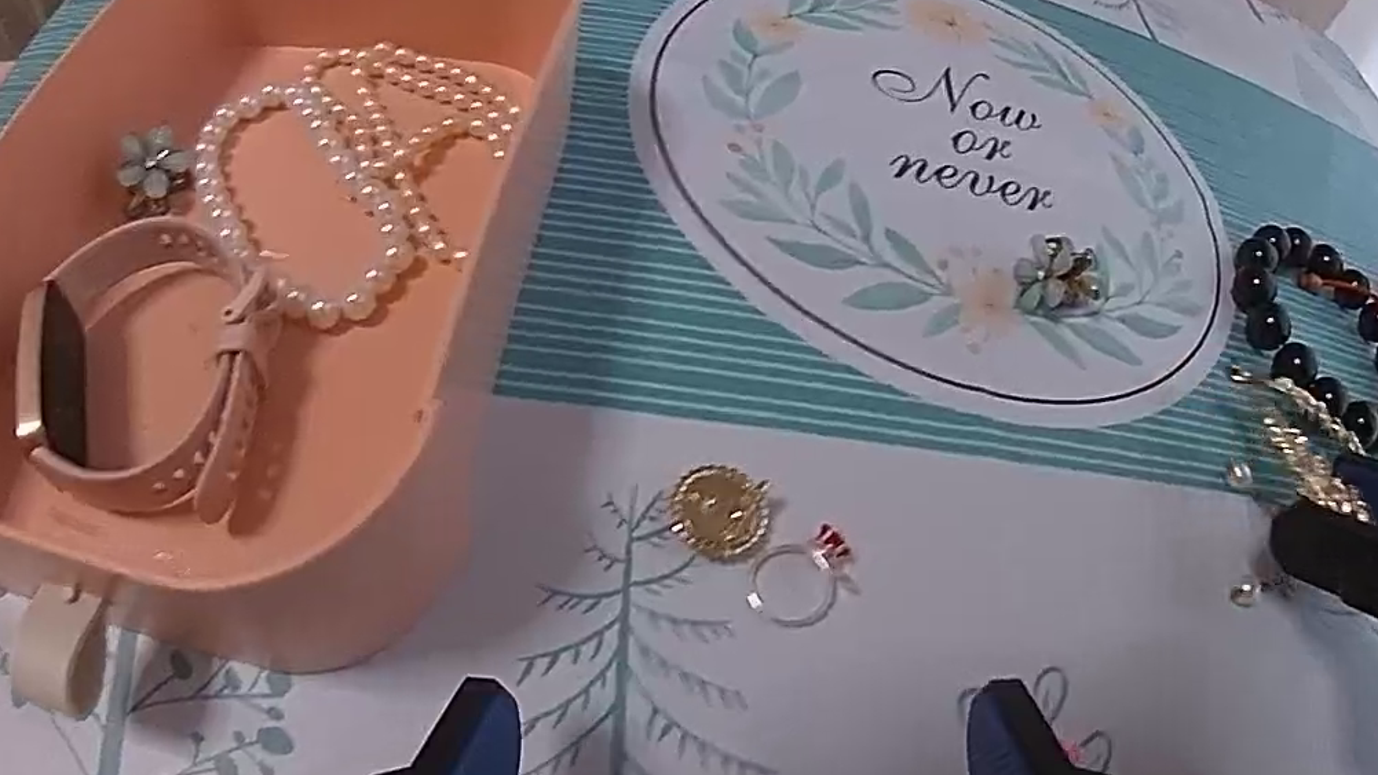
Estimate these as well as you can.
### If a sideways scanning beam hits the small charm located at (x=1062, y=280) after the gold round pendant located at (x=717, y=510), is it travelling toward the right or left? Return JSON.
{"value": "right"}

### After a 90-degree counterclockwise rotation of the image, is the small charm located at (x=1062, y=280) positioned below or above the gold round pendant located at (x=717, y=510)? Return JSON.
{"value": "above"}

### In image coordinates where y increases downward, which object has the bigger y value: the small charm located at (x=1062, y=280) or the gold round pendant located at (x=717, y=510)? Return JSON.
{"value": "the gold round pendant"}

